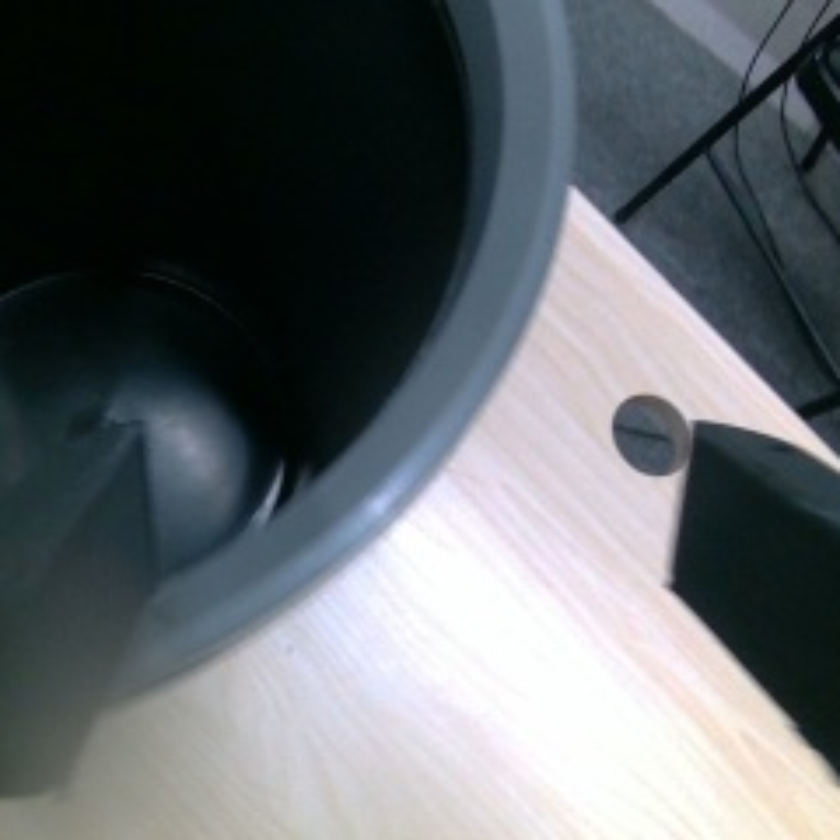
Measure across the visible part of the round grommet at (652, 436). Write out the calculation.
Physical size: about 4.8 cm
Edges: (652, 397), (652, 474)
Size in the image = 474 - 397 = 77 px
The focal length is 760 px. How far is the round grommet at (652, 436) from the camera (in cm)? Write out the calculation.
Depth = focal length * physical size / size in the image = 760 * 4.8 / 77 = 47.4 cm
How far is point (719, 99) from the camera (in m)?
1.420
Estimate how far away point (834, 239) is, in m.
1.358
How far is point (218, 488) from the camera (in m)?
0.366
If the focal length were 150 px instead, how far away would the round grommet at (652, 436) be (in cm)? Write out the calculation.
Depth = focal length * physical size / size in the image = 150 * 4.8 / 77 = 9.4 cm
